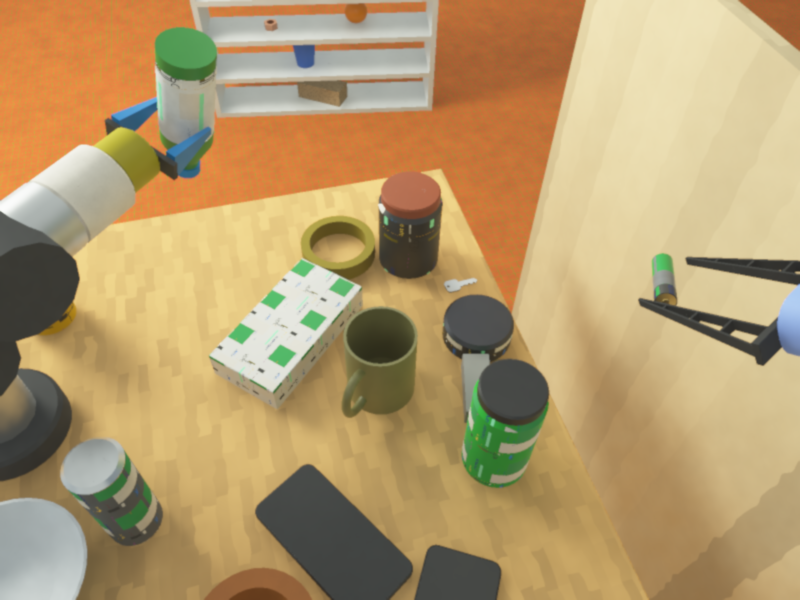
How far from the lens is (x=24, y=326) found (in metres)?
0.561

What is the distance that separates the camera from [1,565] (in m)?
0.636

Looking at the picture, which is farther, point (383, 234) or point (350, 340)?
point (383, 234)

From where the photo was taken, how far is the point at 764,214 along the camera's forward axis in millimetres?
646

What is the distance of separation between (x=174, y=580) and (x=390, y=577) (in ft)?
0.678

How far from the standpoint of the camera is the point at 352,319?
2.333 ft

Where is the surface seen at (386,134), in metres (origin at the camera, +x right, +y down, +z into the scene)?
(-0.046, -0.559, 2.239)

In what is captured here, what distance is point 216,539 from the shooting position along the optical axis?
65.9 centimetres

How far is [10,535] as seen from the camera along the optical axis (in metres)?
0.642

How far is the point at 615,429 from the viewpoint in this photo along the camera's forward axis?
3.428ft

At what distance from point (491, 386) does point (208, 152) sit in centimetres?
180.3

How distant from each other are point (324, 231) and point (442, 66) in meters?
1.794

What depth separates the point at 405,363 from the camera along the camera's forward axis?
688 mm

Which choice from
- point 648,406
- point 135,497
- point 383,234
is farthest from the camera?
point 648,406

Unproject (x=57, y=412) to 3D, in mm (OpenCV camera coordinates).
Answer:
(-366, 120, 708)

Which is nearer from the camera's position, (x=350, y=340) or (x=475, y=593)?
(x=475, y=593)

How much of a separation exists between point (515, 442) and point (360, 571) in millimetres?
194
